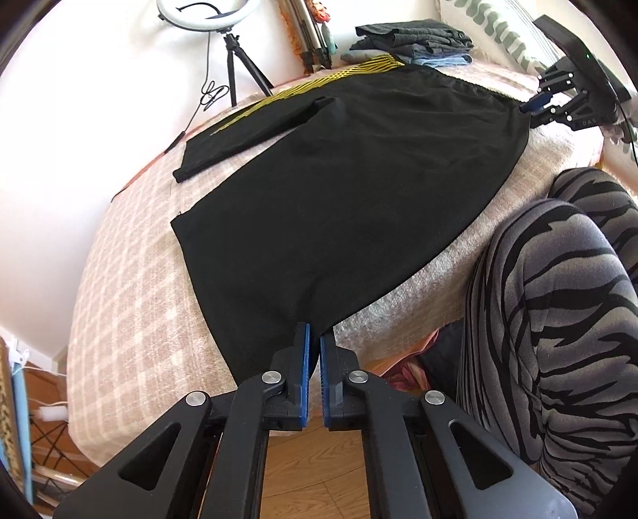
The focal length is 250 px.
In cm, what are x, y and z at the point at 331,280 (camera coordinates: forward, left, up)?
(13.3, -1.0, -0.9)

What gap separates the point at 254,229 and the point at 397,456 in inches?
6.41

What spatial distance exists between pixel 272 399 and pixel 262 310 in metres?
0.07

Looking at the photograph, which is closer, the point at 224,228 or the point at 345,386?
the point at 345,386

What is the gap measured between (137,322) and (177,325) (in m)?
0.06

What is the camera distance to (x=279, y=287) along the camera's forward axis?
140 millimetres

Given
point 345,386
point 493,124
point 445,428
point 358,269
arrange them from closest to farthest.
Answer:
point 445,428 → point 345,386 → point 358,269 → point 493,124

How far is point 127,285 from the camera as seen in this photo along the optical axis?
0.21 meters

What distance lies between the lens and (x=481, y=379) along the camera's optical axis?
0.377 feet

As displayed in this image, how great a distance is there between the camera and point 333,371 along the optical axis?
0.08 meters

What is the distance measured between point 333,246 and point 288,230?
0.117 ft

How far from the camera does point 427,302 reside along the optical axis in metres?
0.14

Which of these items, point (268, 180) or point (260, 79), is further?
point (260, 79)

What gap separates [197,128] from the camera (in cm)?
46.9

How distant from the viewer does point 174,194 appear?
11.32 inches

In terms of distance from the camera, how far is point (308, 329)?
110mm

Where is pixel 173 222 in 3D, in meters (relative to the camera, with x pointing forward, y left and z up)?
(0.213, 0.140, 0.041)

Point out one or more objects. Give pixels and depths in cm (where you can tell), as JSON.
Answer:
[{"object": "checked bed cover", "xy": [128, 280], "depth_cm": 22.1}, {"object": "tripod", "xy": [231, 45]}]
